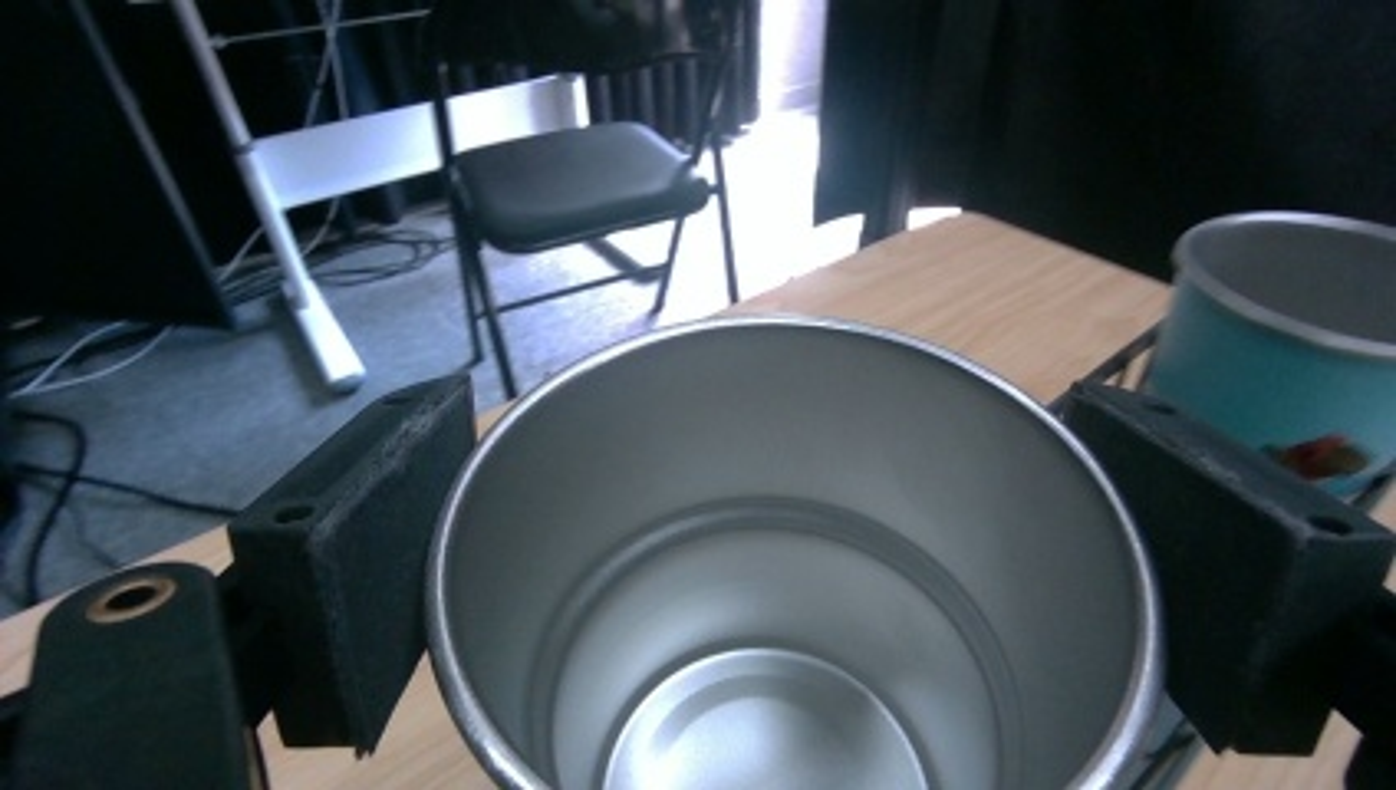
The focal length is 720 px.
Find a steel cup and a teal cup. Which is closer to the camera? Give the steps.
Steel cup: pixel (791, 557), depth: about 11.0 cm
Teal cup: pixel (1275, 337), depth: about 19.7 cm
Compare the depths: 11.0 < 19.7
Closer to the camera: steel cup
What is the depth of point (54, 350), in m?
1.56
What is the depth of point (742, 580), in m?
0.11
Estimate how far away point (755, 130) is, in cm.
256.2
